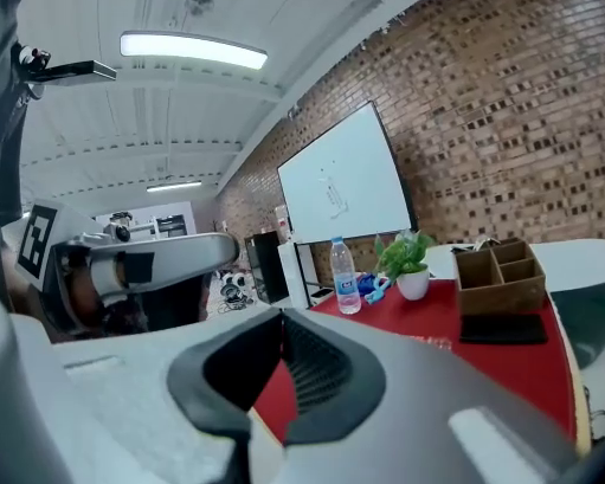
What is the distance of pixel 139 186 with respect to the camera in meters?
3.077

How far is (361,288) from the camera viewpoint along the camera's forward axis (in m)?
0.621

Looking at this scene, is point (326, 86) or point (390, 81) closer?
point (390, 81)

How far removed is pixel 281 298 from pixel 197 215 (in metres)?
3.771

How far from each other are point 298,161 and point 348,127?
60.1 centimetres

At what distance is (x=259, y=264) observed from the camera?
2.572 metres

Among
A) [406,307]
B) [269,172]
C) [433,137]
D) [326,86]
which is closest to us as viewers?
[406,307]

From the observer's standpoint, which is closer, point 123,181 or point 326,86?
point 326,86

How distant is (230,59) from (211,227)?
4.569 m

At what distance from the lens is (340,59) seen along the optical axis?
3.973ft

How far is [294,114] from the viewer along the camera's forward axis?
6.038ft

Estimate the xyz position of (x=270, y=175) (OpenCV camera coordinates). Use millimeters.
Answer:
(-468, -985, 2507)

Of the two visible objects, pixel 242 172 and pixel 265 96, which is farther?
pixel 242 172

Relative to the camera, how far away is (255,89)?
5.520ft

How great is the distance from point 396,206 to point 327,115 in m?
1.191

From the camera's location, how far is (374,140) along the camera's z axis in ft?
3.450

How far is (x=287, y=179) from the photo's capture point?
1.801 meters

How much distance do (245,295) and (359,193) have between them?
248.3cm

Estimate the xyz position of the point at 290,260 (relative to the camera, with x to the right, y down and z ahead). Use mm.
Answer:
(-137, 224, 2104)

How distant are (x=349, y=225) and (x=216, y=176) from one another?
4140 millimetres

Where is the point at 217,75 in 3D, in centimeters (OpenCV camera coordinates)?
(-93.1, -187.5, 137.0)

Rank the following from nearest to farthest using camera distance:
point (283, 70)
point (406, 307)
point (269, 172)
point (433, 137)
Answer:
point (406, 307), point (433, 137), point (283, 70), point (269, 172)

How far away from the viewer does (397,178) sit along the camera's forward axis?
103.0 cm
